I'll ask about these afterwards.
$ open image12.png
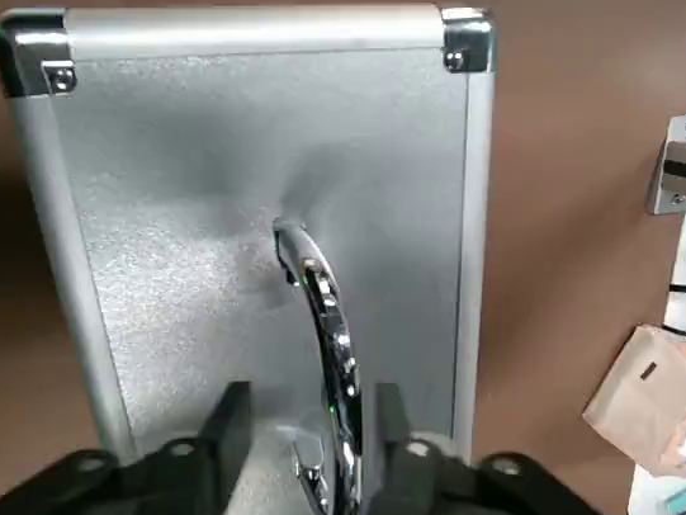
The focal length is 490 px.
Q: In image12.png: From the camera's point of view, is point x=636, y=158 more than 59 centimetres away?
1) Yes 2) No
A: 2
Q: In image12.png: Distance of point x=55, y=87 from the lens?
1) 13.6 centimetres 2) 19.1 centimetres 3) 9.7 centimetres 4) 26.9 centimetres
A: 1
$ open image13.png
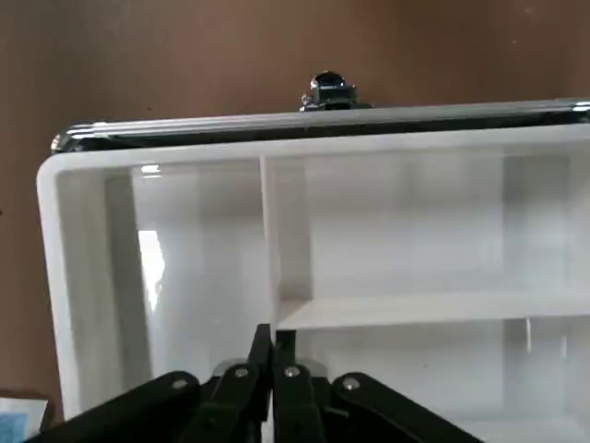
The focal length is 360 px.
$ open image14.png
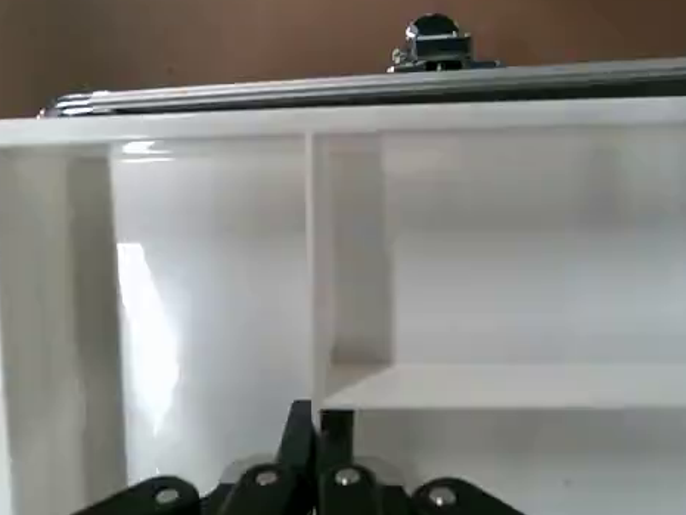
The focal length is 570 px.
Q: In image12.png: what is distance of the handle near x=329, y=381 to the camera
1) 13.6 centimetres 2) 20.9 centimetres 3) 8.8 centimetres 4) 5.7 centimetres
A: 1
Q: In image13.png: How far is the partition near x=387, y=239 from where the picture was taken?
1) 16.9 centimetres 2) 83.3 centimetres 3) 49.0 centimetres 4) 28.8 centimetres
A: 1
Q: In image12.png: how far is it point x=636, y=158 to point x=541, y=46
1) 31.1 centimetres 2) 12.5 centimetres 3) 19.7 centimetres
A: 2
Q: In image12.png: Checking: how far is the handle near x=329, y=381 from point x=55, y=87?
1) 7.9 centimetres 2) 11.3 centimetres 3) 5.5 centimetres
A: 2
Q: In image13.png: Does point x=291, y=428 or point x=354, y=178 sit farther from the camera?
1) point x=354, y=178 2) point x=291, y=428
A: 1
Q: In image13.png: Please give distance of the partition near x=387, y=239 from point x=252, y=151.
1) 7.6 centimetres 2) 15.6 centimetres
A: 1
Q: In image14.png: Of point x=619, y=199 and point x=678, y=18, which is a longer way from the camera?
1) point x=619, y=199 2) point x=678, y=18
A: 2
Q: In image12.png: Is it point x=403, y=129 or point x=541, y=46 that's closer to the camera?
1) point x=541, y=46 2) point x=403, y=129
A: 2
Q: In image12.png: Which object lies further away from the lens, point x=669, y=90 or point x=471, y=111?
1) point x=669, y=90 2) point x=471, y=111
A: 1
